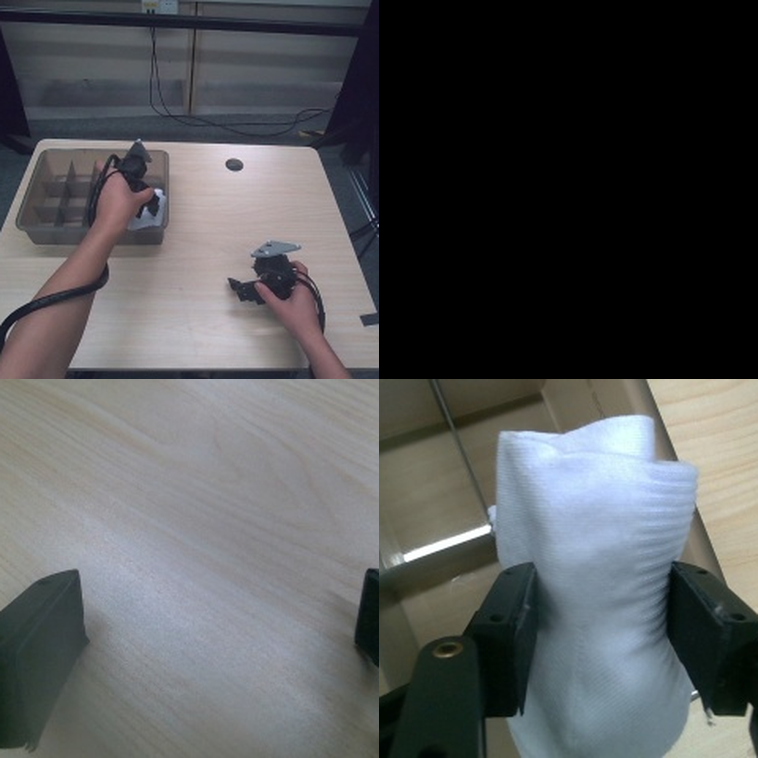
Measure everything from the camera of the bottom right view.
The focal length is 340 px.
How much distance separates the camera from the spot at (704, 635) in cm?
Answer: Approx. 7.7 cm.
What depth does the camera see the spot at (729, 415) at in cm?
Answer: Approx. 21.6 cm.
Does the camera see the spot at (725, 618) at a greater distance than the spot at (409, 665)? Yes or no?
Answer: No.
What's the depth to the spot at (488, 466) in cm?
Answer: Approx. 18.9 cm.
